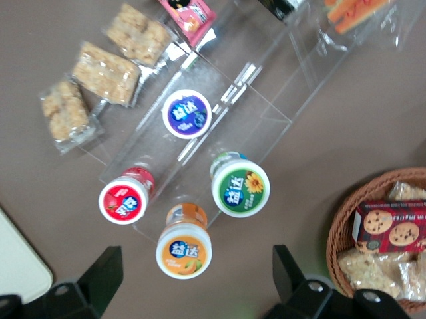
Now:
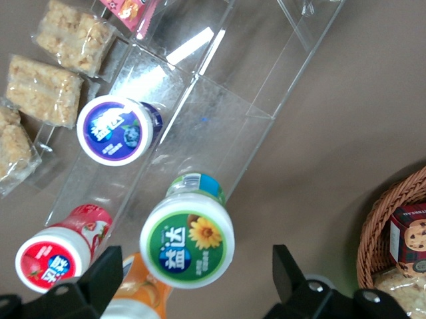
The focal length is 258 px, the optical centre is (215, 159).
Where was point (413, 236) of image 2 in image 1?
[369, 222]
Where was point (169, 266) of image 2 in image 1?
[229, 201]
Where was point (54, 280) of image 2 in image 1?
[124, 214]
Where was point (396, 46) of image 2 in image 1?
[376, 83]
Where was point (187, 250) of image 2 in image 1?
[242, 192]
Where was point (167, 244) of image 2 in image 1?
[230, 187]
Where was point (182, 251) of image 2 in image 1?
[239, 193]
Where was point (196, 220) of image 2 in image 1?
[250, 175]
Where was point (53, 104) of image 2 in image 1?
[115, 86]
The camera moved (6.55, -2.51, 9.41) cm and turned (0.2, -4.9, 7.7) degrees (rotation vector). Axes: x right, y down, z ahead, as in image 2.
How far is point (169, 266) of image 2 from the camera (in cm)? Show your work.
In image 1: (229, 201)
Lens distortion: small
Without the rotation = (229, 201) rotated by (-0.2, 4.9, -7.7) degrees = (257, 199)
Disparity in x = 257 - 169 = 88 px
Pixels from centre = 257 - 215 = 42 px
Depth = (focal length · move right - pixels from centre · move ahead) / disparity = (258 · 6.55 - 42 · 9.41) / 88 = (1689.9 - 395.22) / 88 = 1294.68 / 88 = 14.7 cm
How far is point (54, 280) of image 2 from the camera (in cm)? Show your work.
In image 1: (124, 214)
Lens distortion: small
Without the rotation = (124, 214) rotated by (-0.2, 4.9, -7.7) degrees = (156, 224)
Disparity in x = 156 - 54 = 102 px
Pixels from centre = 156 - 215 = -59 px
Depth = (focal length · move right - pixels from centre · move ahead) / disparity = (258 · 6.55 - (-59) · 9.41) / 102 = (1689.9 - (-555.19)) / 102 = 2245.09 / 102 = 22.0 cm
